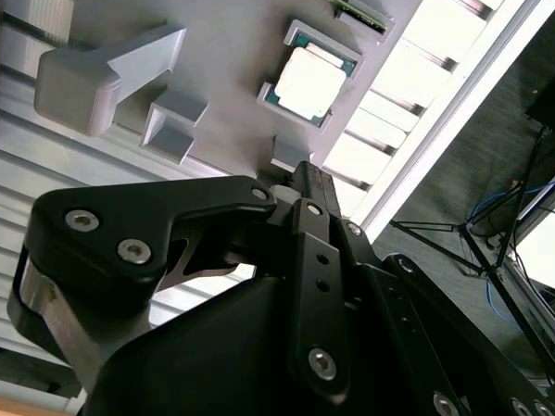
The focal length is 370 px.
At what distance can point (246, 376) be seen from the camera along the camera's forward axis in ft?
0.205

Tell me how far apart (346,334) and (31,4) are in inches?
12.75

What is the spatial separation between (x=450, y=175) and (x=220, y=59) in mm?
1178

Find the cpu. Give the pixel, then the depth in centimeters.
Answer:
[310,81], 26.6 centimeters

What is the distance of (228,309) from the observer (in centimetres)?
7.4

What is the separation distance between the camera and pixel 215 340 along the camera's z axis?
6.6 centimetres

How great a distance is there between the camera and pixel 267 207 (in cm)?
11.4

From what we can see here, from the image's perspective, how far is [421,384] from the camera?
0.067 meters

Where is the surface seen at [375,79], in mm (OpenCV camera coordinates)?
(76, -100, 283)

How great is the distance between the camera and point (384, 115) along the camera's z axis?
0.985 feet

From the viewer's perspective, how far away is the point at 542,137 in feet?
3.733

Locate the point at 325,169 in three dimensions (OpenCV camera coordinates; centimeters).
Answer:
(4.3, -3.5, 32.9)

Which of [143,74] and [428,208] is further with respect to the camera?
[428,208]

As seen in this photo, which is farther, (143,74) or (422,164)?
(422,164)

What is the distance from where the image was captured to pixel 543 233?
120.1 centimetres

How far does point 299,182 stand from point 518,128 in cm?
127.6

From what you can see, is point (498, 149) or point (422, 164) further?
point (498, 149)

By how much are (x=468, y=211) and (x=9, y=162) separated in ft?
4.513
